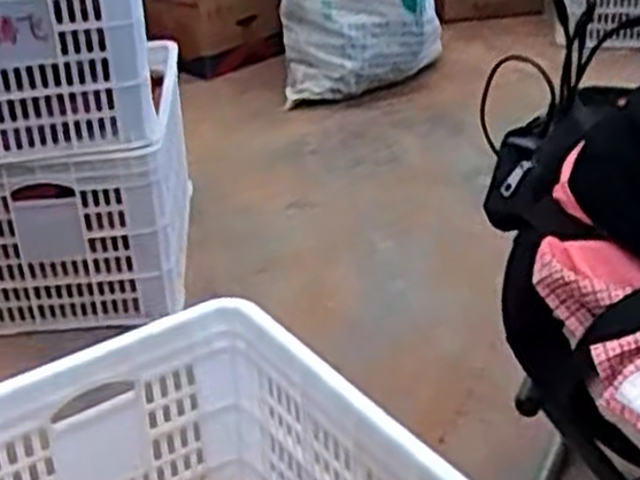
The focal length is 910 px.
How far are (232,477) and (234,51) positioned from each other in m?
1.665

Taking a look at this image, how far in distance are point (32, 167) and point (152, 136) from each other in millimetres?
193

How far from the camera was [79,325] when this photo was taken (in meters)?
1.474

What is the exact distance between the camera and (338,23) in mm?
2257

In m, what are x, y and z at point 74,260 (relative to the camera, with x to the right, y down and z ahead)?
(-0.384, 0.031, 1.412)

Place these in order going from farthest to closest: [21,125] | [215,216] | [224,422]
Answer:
[215,216] → [21,125] → [224,422]

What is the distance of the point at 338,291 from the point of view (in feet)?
4.993

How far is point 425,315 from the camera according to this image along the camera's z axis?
147.6cm

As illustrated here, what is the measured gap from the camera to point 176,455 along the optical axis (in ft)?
3.358

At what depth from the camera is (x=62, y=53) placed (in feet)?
4.079

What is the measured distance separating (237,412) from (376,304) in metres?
0.501

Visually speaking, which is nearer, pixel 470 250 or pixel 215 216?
pixel 470 250

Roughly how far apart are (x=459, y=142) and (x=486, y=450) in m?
0.922

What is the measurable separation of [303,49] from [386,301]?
39.13 inches

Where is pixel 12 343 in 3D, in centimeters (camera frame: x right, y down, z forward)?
(-50.3, 17.0, 147.1)

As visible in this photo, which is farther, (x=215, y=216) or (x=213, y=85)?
(x=213, y=85)

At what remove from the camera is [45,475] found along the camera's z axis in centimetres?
92.0

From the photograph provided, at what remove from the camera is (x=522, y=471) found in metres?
1.235

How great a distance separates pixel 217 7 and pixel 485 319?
4.826ft

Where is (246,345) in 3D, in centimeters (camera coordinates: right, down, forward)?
(-7.8, 11.2, 96.9)

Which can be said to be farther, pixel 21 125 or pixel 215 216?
pixel 215 216

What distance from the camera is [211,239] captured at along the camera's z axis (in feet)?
5.665

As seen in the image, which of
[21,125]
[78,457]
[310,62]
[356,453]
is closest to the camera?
[356,453]
